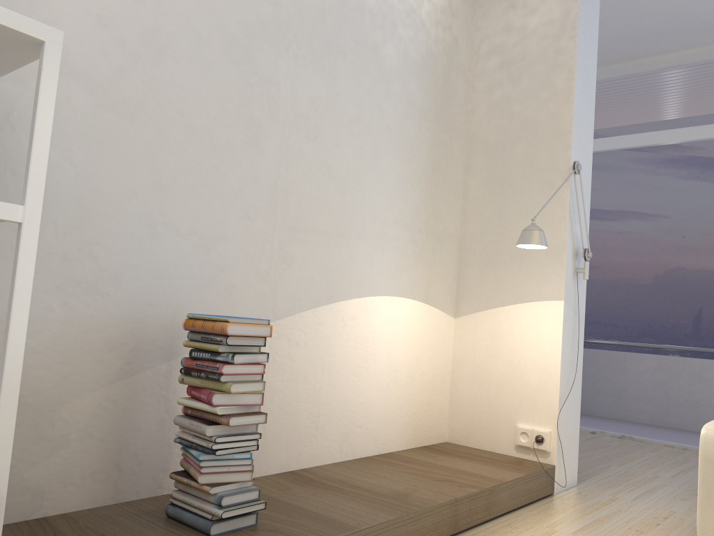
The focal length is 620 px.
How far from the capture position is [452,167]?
396cm

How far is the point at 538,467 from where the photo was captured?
3362 mm

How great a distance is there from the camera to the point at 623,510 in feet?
10.7

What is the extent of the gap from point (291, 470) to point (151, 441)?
0.78 m

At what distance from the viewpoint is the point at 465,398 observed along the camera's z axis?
3.87 m

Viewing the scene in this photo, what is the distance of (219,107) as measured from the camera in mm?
2544

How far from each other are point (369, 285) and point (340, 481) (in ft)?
3.38

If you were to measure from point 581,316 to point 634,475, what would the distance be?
1.25 m

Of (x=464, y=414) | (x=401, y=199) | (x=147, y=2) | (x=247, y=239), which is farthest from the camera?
(x=464, y=414)

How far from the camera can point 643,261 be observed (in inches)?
393

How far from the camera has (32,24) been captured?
154 cm

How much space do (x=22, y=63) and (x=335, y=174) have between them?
161 cm

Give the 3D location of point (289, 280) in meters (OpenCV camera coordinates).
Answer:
(-0.31, 0.06, 2.85)

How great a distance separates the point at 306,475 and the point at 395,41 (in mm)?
2355

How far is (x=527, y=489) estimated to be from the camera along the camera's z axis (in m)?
3.18

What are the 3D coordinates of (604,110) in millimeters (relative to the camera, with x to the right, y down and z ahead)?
(2839, -1801, 7082)

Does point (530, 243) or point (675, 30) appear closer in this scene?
point (530, 243)

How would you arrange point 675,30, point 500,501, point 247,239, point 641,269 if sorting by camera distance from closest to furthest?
1. point 247,239
2. point 500,501
3. point 675,30
4. point 641,269

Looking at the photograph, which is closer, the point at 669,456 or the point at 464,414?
the point at 464,414

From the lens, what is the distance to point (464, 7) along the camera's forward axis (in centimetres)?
406

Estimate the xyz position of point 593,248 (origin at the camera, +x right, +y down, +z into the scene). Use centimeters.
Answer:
(382, -32, 999)

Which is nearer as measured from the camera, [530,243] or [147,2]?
[147,2]

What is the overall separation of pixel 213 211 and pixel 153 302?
453 millimetres
